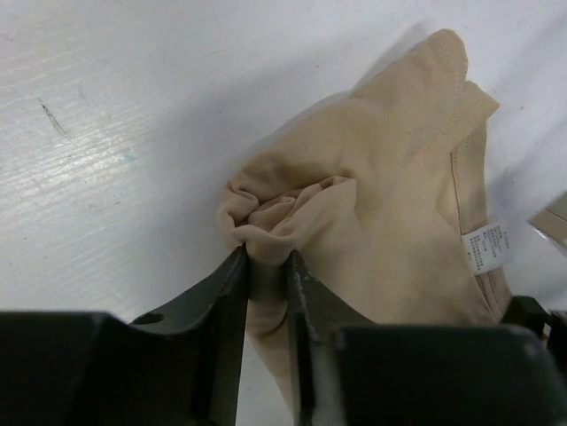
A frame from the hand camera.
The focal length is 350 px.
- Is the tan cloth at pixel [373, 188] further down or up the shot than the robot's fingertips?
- up
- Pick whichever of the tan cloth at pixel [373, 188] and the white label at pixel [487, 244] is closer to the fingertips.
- the tan cloth
